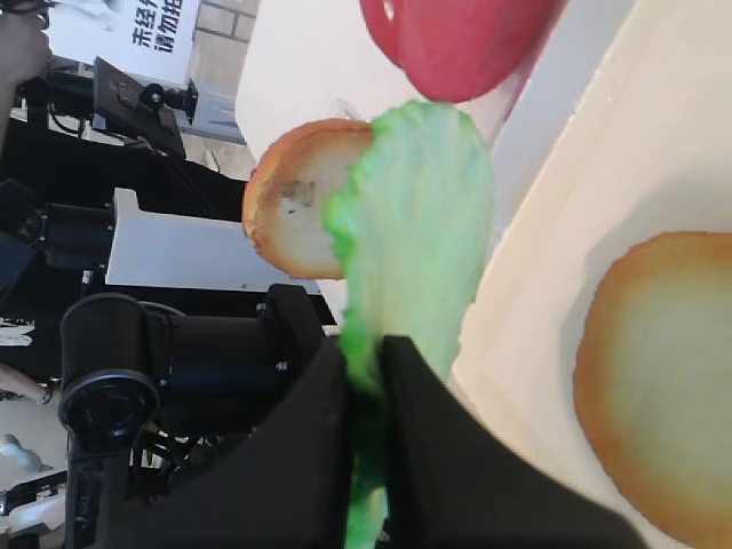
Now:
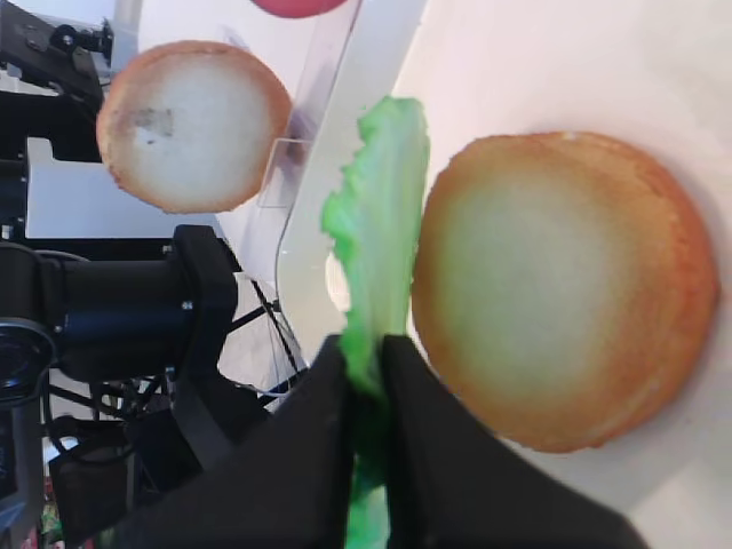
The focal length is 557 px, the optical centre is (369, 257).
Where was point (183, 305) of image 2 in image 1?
[278, 366]
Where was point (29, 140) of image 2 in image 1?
[116, 190]
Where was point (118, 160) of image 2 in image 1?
[261, 227]
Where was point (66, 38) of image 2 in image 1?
[155, 96]
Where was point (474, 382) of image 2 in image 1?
[655, 484]
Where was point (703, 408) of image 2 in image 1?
out of view
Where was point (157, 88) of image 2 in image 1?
[305, 162]
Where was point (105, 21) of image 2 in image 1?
[190, 81]
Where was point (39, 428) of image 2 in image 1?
[125, 478]
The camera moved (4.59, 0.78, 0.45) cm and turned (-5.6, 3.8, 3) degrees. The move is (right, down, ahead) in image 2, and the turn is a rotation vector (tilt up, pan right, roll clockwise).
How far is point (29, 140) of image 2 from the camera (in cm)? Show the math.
Same point in image 1: (116, 190)
Lens distortion: small
With the camera's turn undone = (116, 190) rotated by (5.6, -3.8, -3) degrees = (61, 146)
Shift in x = 61 − 29 = 32 px
Pixels from centre = 61 − 369 = -308 px
Depth = (focal length × move right − pixels from centre × move ahead) ÷ shift = (557 × 4.59 − (-308) × 0.45) ÷ 32 = (2556.63 − (-138.6)) ÷ 32 = 2695.23 ÷ 32 = 84.2 cm
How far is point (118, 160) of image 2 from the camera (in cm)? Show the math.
Same point in image 1: (261, 227)
Lens distortion: small
With the camera's turn undone = (261, 227) rotated by (5.6, -3.8, -3) degrees = (218, 178)
Shift in x = 218 − 118 = 100 px
Pixels from centre = 218 − 369 = -151 px
Depth = (focal length × move right − pixels from centre × move ahead) ÷ shift = (557 × 4.59 − (-151) × 0.45) ÷ 100 = (2556.63 − (-67.95)) ÷ 100 = 2624.58 ÷ 100 = 26.2 cm
